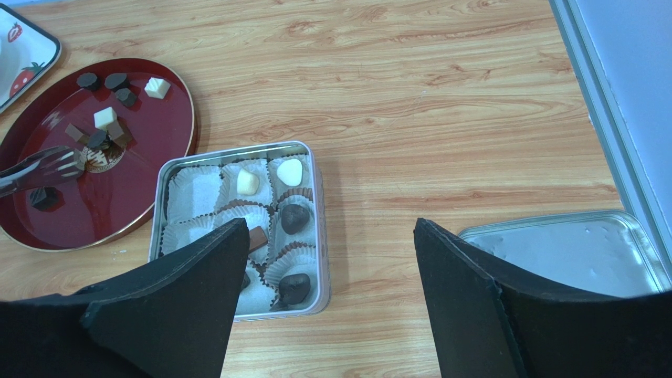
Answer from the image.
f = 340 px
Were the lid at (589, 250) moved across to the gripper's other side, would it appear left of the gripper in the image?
yes
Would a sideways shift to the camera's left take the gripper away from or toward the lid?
away from
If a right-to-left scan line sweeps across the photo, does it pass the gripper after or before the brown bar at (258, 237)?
before
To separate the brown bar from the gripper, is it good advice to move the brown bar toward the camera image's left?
yes
